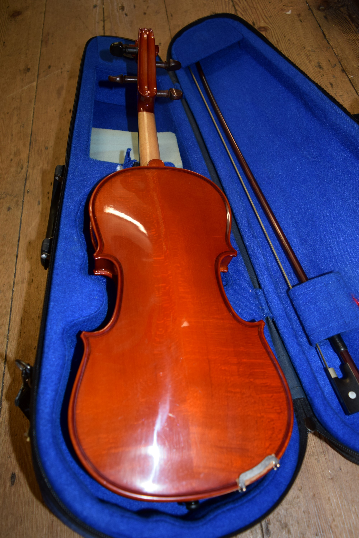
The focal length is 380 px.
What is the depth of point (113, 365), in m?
0.337
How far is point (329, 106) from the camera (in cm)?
51.8
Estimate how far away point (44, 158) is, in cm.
65.6
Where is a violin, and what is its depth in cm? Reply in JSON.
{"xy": [171, 334], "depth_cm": 35.1}
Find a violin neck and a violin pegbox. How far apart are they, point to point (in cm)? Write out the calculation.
Violin neck: at (147, 137), depth ≈ 51.4 cm
Violin pegbox: at (144, 69), depth ≈ 51.9 cm
Difference in the image plane ≈ 9.7 cm
Depth difference = 51.9 − 51.4 = 0.5 cm
Straight-line distance = √(difference in the image plane² + depth difference²) = √(9.7² + 0.5²) = 9.7 cm
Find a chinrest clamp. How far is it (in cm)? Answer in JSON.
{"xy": [257, 472], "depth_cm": 32.3}
